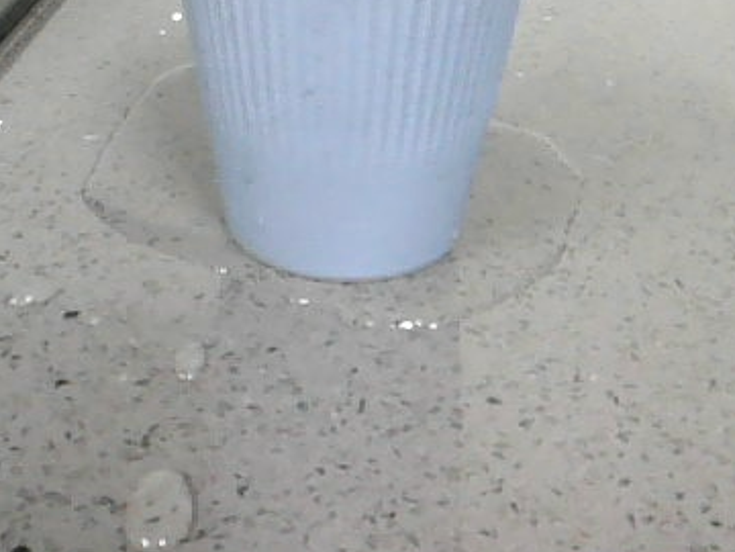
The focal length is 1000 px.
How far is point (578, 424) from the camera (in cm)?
20.7
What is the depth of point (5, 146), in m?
0.263
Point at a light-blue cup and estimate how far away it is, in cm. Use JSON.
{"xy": [352, 39], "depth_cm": 18.3}
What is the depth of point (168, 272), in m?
0.228
